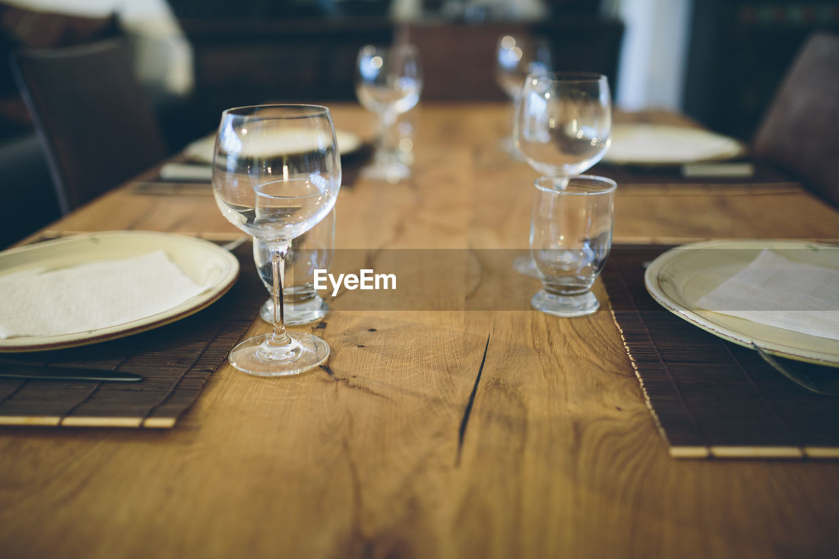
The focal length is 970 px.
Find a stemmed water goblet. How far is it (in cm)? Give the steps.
Pixel: (278, 208)
Opposite edges: (275, 105), (278, 374)
Span in pixels = √((278 - 275)² + (374 - 105)²) = 269 px
Real span ≈ 18.9 cm
Depth = focal length · real span / span in pixels = 970 · 18.9 / 269 = 68.2 cm
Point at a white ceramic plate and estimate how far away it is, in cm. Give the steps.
Pixel: (208, 147)
Opposite edges: (183, 152), (361, 140)
Span in pixels = √((361 - 183)² + (152 - 140)²) = 178 px
Real span ≈ 22.5 cm
Depth = focal length · real span / span in pixels = 970 · 22.5 / 178 = 122.6 cm
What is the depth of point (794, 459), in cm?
61.1
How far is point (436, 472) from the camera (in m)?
0.60
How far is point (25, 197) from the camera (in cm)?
173.8
